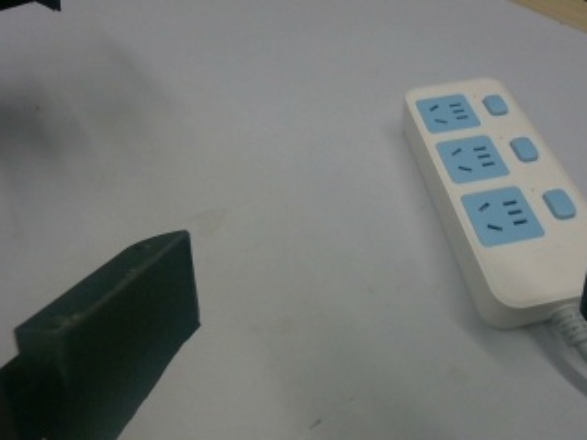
What would you say the width of the power strip seen at (488, 184) is? I need it in centimetres. A rough figure will do. Digits only.
=> 7
Report the depth value at the power strip seen at (488, 184). I need it in centimetres. A rough figure will do. Digits only.
=> 22
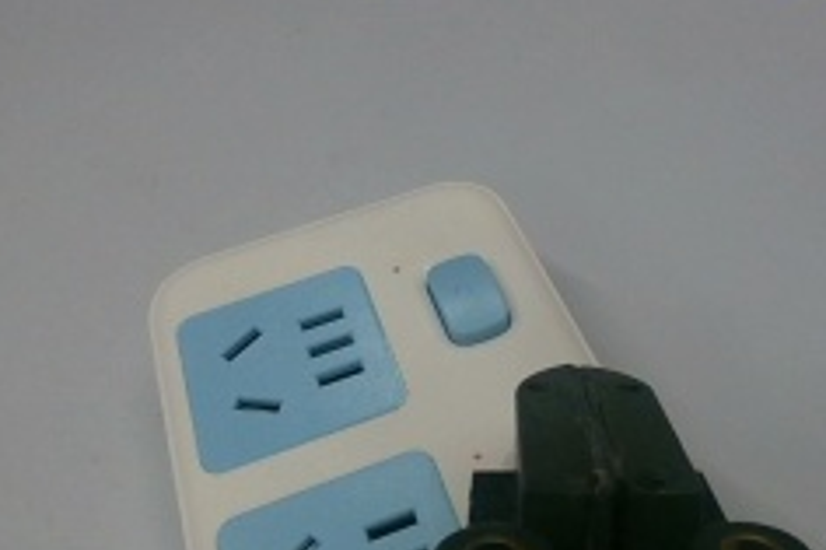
What would you say the width of the small blue switch seen at (467, 296) is? I need it in centimetres. A rough figure will do. Digits only.
=> 1
Report the depth value at the small blue switch seen at (467, 296). I need it in centimetres. A rough figure will do. Digits only.
=> 13
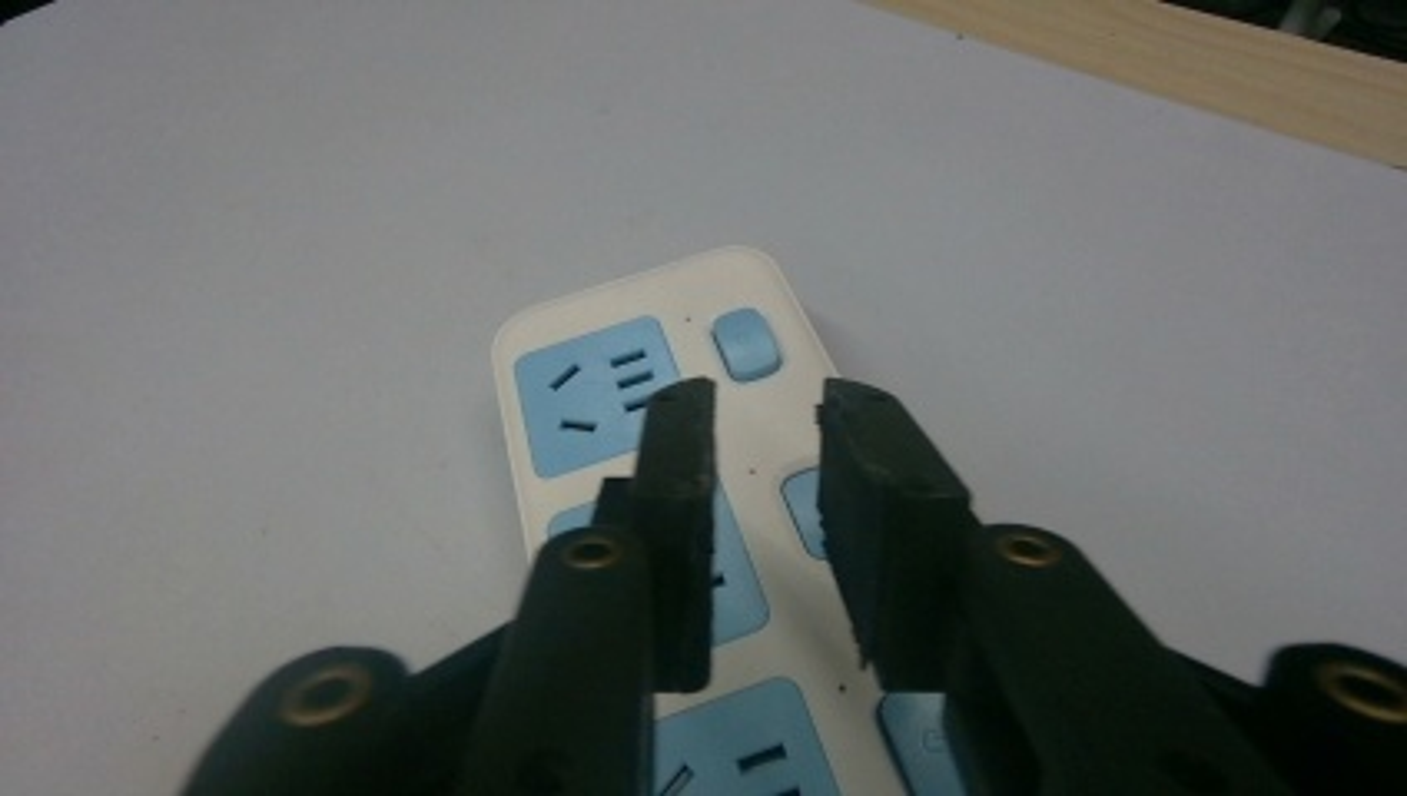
Report the depth value at the strip seen at (602, 399). I need it in centimetres. A rough figure will do. Digits only.
=> 15
